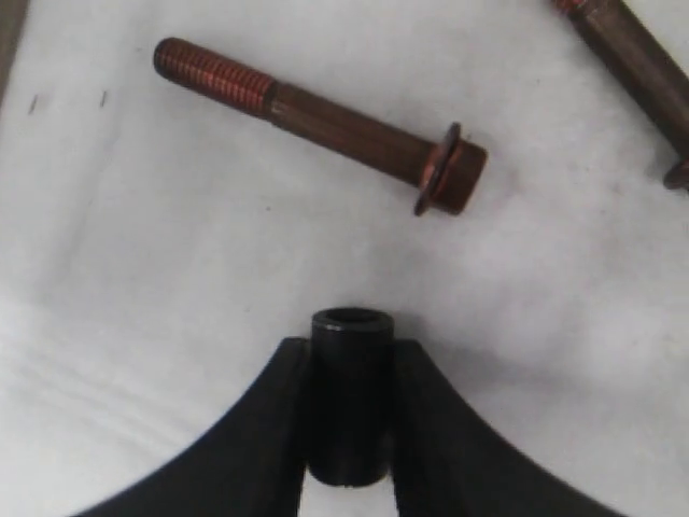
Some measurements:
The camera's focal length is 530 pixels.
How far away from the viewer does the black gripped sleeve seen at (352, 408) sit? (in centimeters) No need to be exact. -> It's roughly 10 centimeters from the lens.
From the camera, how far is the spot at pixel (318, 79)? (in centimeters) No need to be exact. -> The depth is 12 centimeters.
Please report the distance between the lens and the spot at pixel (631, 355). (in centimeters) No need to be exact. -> About 12 centimeters.
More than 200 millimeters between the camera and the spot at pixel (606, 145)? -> no
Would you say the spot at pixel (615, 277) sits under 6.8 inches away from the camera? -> yes
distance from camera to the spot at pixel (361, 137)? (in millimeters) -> Looks like 108 millimeters.
